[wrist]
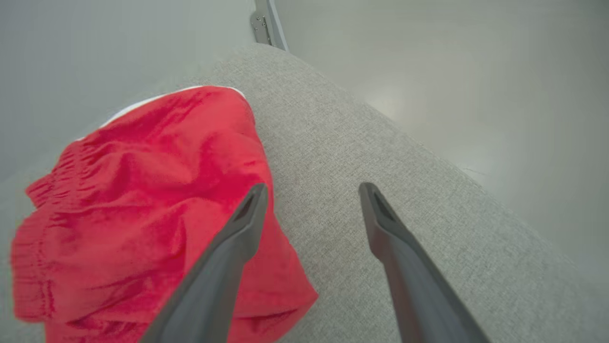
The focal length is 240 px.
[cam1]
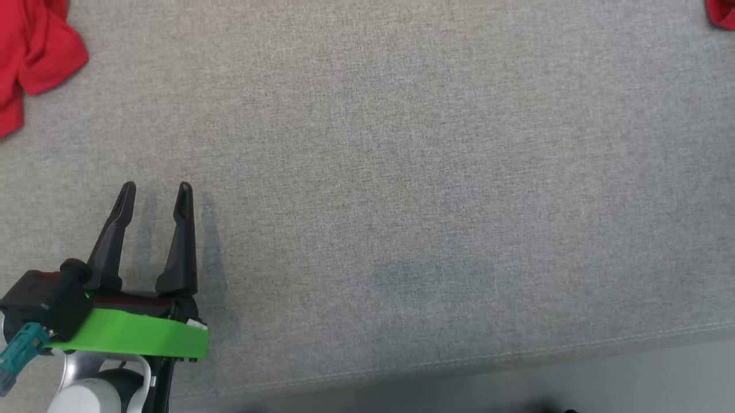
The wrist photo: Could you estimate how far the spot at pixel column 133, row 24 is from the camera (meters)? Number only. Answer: 0.375
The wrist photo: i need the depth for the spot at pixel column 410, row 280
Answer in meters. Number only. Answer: 0.064
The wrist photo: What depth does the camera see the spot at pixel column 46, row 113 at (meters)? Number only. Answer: 0.374
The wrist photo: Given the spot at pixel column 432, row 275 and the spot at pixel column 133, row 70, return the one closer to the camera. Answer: spot at pixel column 432, row 275
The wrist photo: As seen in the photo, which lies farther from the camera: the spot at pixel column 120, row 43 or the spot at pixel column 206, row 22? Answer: spot at pixel column 206, row 22
